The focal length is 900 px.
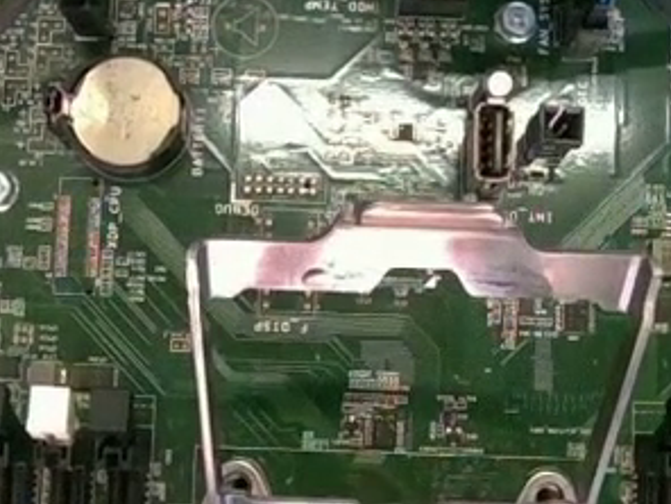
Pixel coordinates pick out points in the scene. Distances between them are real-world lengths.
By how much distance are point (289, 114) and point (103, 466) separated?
0.235ft

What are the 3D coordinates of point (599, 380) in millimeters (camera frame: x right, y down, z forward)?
(48, 23, 162)

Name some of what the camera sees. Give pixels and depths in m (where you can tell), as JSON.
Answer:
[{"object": "coin battery", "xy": [123, 110], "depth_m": 0.164}, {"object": "cpu cover", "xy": [413, 262]}]

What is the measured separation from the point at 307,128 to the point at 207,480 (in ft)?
0.22

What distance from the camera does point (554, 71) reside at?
0.17 meters

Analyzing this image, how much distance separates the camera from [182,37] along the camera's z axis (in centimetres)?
17.3

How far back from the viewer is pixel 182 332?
0.533ft

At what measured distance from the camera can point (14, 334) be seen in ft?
0.53

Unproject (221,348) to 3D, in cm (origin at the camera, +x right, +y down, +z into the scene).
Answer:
(-2.1, 1.8, 16.2)

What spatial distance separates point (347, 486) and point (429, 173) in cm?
5.9

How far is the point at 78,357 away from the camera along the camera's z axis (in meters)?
0.16

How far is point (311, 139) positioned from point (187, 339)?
0.142ft

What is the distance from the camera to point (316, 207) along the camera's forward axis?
0.17 m

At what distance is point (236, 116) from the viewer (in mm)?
170

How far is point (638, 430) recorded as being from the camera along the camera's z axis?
0.16 m
